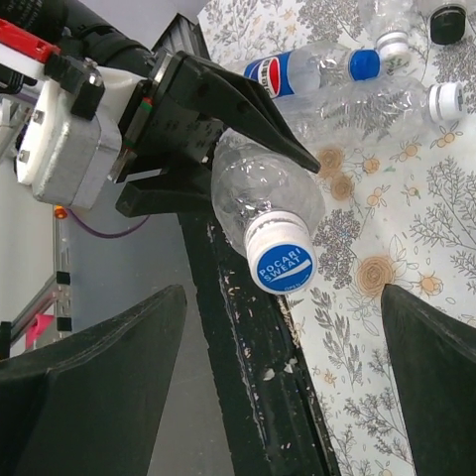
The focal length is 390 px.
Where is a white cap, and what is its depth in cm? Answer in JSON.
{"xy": [281, 253], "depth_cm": 16.3}
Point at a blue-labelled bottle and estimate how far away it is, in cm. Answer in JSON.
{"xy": [318, 64], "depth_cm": 42.8}
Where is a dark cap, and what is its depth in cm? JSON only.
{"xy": [448, 19], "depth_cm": 34.5}
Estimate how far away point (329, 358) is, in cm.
38.9
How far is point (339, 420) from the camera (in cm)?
36.8
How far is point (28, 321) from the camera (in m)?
0.911
